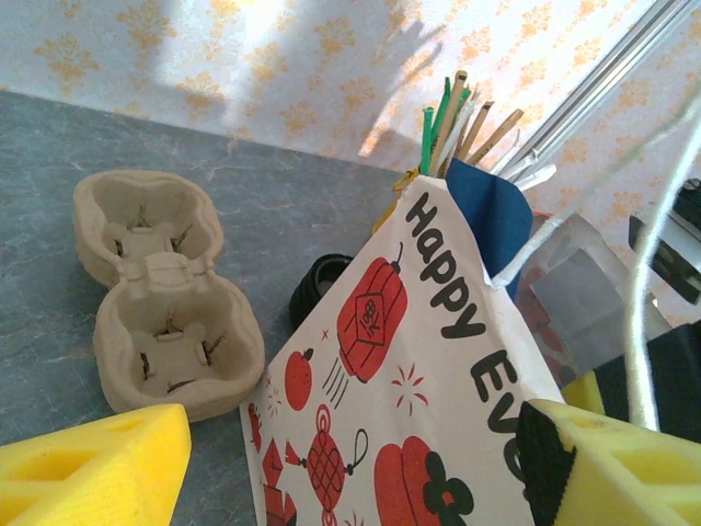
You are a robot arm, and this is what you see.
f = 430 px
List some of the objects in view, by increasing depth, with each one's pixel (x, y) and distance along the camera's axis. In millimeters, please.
1. dark blue object: [674, 356]; 148 mm
2. white paper gift bag: [398, 399]; 180 mm
3. dark blue object: [500, 217]; 182 mm
4. cardboard cup holder: [169, 329]; 333 mm
5. wooden stick: [460, 77]; 484 mm
6. green stick: [428, 113]; 491 mm

